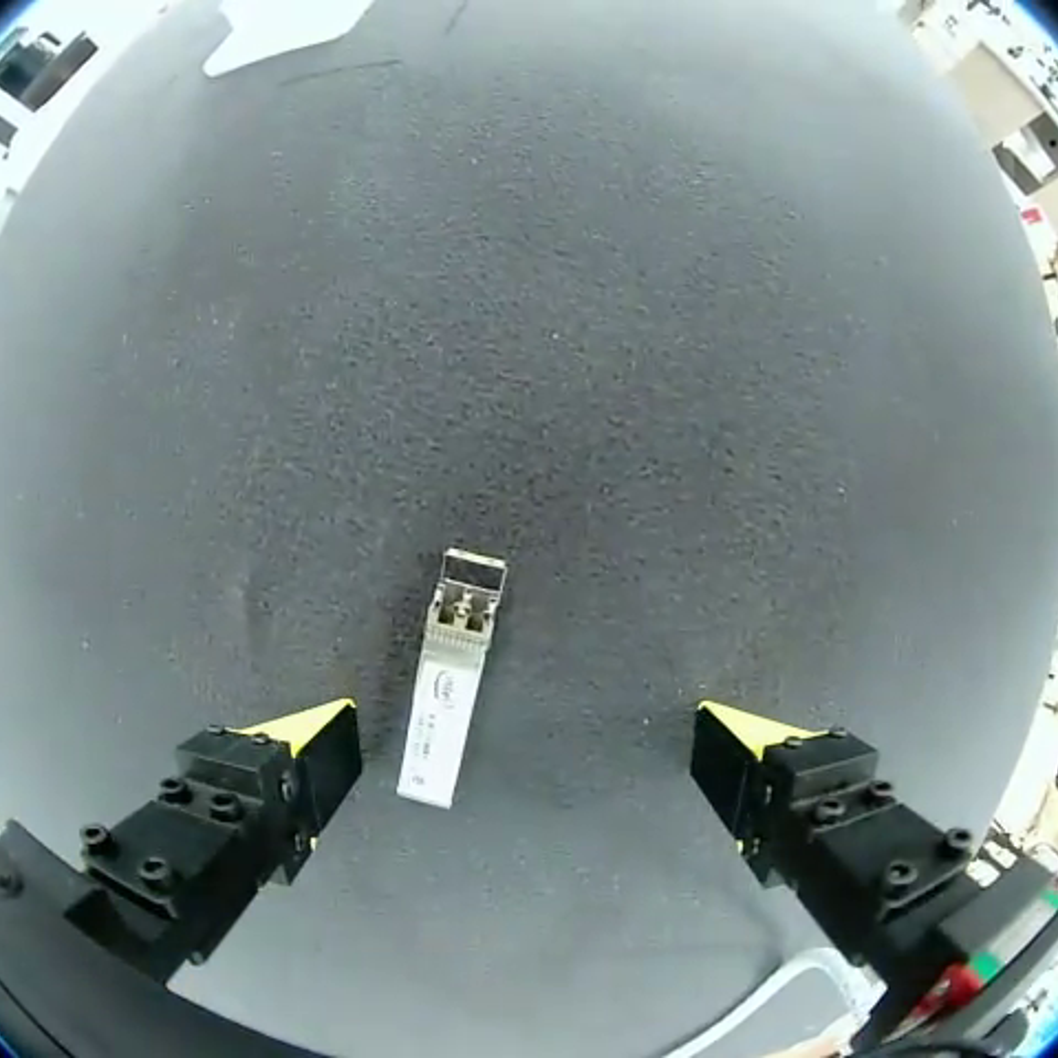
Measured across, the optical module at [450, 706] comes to 1.4 centimetres.
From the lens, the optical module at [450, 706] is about 9.6 centimetres away.
